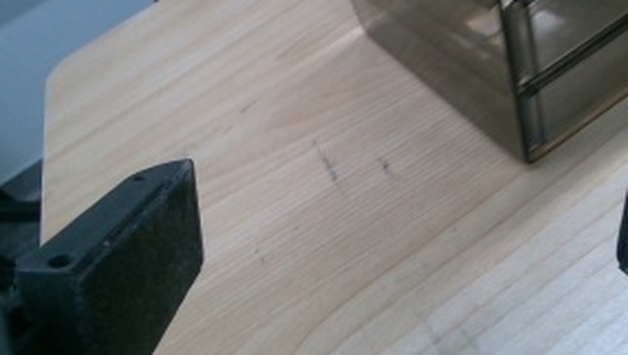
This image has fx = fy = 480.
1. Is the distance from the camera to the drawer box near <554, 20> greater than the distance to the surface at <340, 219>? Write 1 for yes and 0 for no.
0
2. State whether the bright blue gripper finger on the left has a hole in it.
It has a hole, but it's black, not blue.
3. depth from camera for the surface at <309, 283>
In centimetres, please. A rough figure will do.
Approximately 18 centimetres.
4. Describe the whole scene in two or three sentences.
A pale wood-grain surface with a few dark marks fills most of the view. A see-through, brownish plastic container sits on it at the upper right. Dark gripper fingers show at the left and right edges.
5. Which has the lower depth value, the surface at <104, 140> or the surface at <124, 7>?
The nearer one is the surface at <104, 140>.
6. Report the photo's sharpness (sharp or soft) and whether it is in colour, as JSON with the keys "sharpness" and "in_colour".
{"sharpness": "soft", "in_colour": true}
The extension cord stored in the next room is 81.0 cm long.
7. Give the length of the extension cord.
81.0 cm
